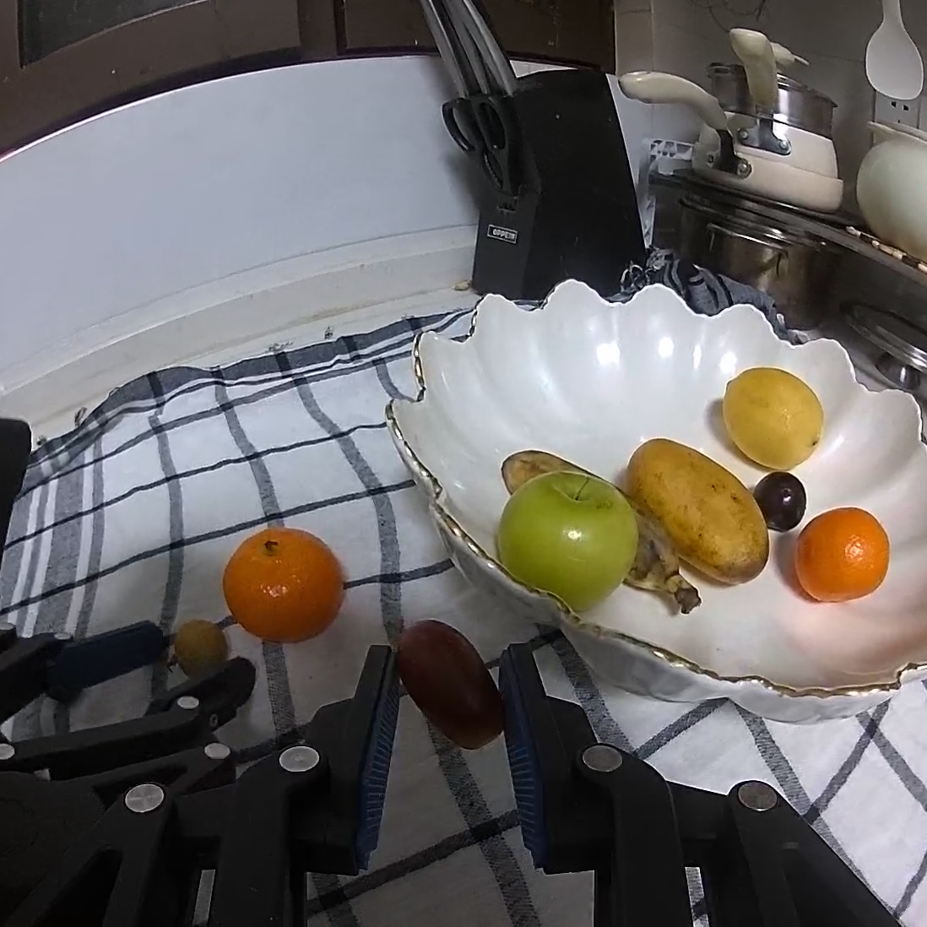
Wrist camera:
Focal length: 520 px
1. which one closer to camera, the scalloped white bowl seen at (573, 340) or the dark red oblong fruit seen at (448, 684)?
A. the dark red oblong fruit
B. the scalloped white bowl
A
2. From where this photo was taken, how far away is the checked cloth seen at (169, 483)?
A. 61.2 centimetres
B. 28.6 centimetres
B
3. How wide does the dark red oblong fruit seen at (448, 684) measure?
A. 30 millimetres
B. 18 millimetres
B
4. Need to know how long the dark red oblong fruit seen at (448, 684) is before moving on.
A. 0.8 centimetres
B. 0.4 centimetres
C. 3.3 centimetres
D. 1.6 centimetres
C
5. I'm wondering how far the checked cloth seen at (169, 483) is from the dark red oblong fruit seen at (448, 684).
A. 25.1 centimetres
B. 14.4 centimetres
A
